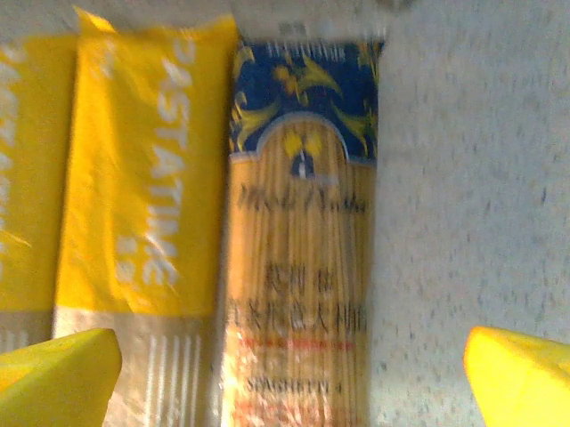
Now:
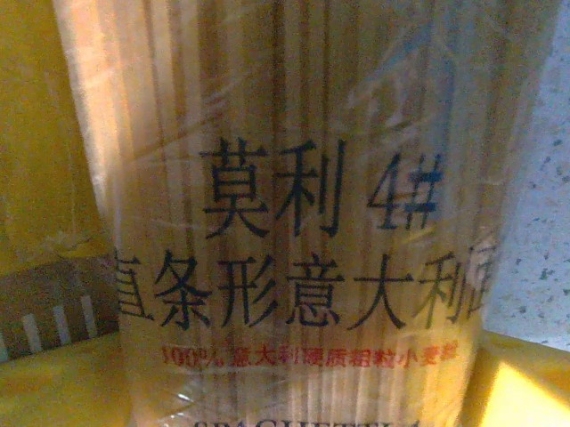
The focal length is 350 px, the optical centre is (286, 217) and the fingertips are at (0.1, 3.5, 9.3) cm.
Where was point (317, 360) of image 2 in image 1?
[298, 346]
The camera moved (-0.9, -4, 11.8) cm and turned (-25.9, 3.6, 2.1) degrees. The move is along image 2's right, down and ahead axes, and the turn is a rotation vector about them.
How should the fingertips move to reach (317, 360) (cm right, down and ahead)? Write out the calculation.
Match in image 1: (298, 346)
Lens distortion: small
Corrected for the turn = (298, 346) rotated by (25.9, -3.6, -2.1) degrees = (277, 182)
Parallax in y = 182 - 360 = -178 px
Pixels from centre = 182 - 217 = -35 px
Depth = (focal length · move down - pixels from centre · move ahead) / parallax = (350 · (-4) - (-35) · 11.8) / (-178) = (-1400 - (-413)) / (-178) = -987 / (-178) = 5.5 cm
Right of the camera = (x - centre x) · depth / focal length = (317 - 286) · 5.5 / 350 = 0.5 cm
Down from the camera = (y - centre y) · depth / focal length = (360 - 217) · 5.5 / 350 = 2.2 cm
Offset = (right, down, depth) - fingertips = (0.5, 2.2, 5.5) - (0.1, 3.5, 9.3) = (0.4, -1.3, -3.8) cm
Would closing now pinch that exact spot? no
